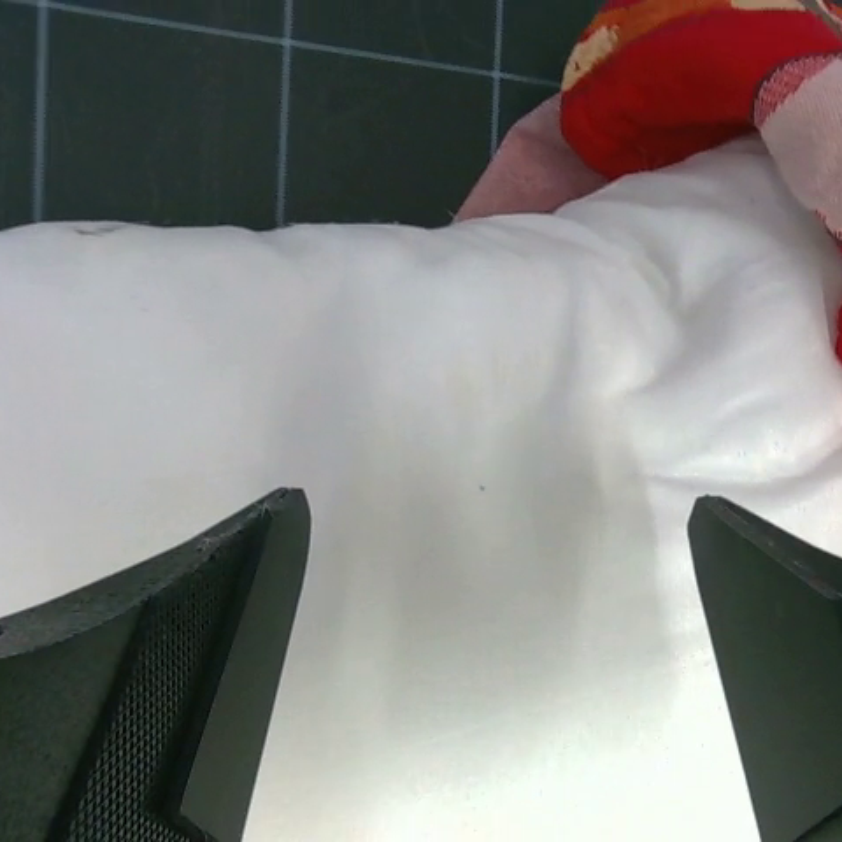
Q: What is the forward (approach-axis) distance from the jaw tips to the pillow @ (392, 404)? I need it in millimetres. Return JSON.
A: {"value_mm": 37}
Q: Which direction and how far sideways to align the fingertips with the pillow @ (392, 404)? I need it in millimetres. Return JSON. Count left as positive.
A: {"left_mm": 28}
